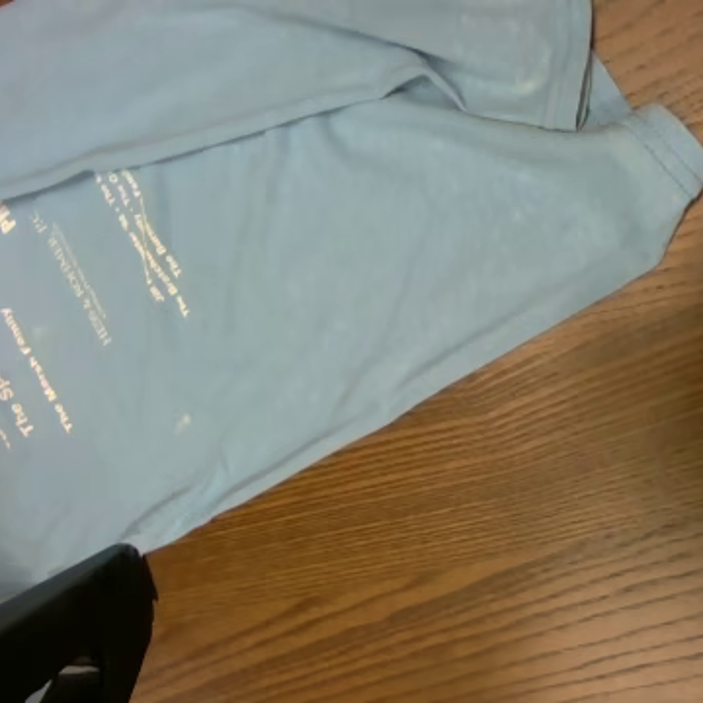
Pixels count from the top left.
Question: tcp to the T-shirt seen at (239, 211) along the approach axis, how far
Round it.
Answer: The T-shirt: 0.26 m.

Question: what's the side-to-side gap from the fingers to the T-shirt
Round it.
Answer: Approximately 0.11 m left.

